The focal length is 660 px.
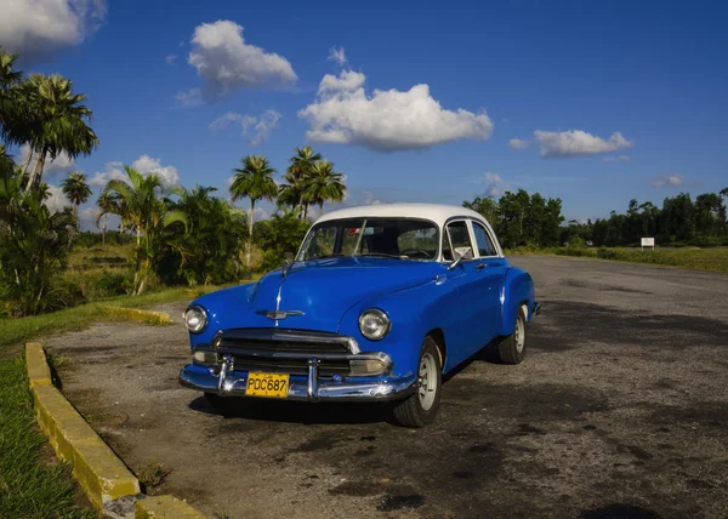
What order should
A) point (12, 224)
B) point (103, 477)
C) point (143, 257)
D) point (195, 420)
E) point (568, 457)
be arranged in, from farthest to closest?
point (143, 257), point (12, 224), point (195, 420), point (568, 457), point (103, 477)

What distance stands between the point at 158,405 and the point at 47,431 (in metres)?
1.10

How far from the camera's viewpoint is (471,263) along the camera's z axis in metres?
6.34

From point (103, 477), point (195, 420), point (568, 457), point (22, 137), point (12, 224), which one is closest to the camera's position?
point (103, 477)

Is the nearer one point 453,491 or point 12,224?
point 453,491

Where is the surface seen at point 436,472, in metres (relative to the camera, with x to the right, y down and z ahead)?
(0.45, 1.31, 4.08)

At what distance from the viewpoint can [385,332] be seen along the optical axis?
4531 millimetres

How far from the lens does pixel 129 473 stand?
3.72 meters

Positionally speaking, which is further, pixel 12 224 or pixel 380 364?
pixel 12 224

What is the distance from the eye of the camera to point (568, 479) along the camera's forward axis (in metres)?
3.93

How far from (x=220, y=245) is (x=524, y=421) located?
17289 mm

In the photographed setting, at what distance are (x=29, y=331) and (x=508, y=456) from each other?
899 centimetres

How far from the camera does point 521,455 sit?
4387 millimetres

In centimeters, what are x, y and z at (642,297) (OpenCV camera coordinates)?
(638, 88, 1514)

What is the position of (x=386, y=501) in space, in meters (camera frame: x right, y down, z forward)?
(0.12, 1.34, 3.65)

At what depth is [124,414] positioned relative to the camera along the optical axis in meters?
5.55

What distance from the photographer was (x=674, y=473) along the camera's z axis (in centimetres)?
401

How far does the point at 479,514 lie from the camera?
11.3 feet

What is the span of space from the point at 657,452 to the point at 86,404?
4.64m

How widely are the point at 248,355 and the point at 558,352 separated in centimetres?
486

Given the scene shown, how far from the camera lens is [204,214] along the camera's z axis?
21109 millimetres

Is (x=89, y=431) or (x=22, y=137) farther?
(x=22, y=137)

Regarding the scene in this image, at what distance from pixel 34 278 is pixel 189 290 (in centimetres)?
431
